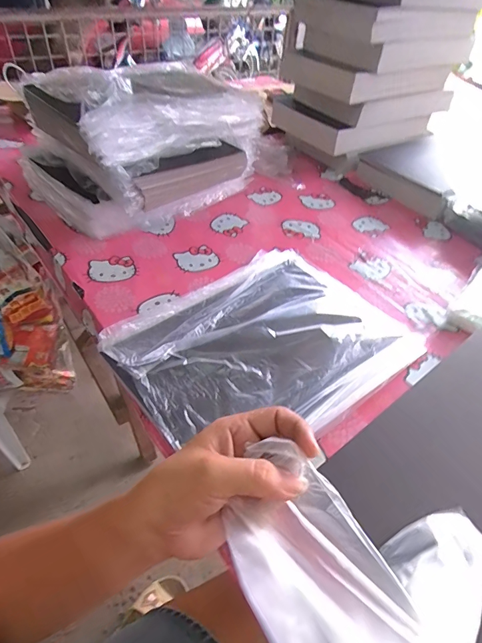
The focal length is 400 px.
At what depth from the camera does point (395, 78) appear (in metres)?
0.948

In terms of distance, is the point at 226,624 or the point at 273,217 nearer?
the point at 226,624

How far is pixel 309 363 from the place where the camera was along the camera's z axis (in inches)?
21.44

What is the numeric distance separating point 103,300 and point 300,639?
1.767 ft

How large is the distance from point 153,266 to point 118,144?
20.9 centimetres

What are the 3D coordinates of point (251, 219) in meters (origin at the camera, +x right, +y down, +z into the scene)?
(0.024, -0.224, 0.867)

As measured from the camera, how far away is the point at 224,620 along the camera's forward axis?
52.6 centimetres

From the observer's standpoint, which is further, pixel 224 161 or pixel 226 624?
pixel 224 161

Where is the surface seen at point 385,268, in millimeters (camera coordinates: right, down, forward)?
(282, -103, 770)

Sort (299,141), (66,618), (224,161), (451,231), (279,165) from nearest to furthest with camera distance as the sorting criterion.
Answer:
(66,618), (224,161), (451,231), (279,165), (299,141)

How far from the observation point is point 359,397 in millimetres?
526

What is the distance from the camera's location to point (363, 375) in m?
0.540

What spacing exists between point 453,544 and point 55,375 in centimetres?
111.2

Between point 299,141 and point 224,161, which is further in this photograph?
point 299,141

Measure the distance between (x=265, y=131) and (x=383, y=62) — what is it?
363mm

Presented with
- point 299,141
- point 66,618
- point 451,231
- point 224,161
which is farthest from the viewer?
point 299,141

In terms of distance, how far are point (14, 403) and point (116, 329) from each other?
1.146m

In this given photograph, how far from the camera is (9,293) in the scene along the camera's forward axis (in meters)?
1.051

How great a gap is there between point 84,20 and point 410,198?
3.782ft

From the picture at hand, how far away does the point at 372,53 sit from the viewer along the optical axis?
86.4 cm

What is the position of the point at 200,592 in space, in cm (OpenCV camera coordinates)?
(-5.7, 37.5, 54.6)

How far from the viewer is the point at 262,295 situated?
2.148 ft

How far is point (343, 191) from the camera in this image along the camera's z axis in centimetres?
100.1
